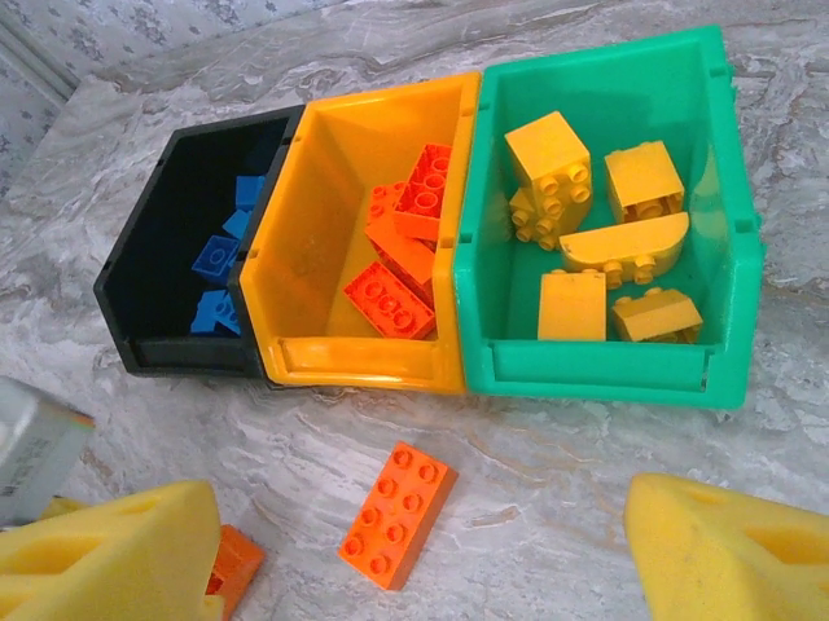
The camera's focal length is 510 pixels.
Which wording, closer to or farther from, turns 'the blue lego located at 214,264 is ___ the lens than the yellow brick located at 574,298' into a correct statement? Farther from
As the wrist camera sees it, which direction, left or right, brings the gripper toward contact with the blue lego located at 214,264? Left
If the image were flipped top to bottom before planning, on which side, left or right, would the yellow brick located at 574,298 appear? Right
With x increasing to the right across the image, is the x-coordinate of the yellow brick located at 574,298 greater than that of the blue lego located at 214,264? Yes
If the image were displayed upside down on a monitor, which of the blue lego located at 214,264 or the orange brick located at 384,542 would a viewer see further down the screen? The blue lego
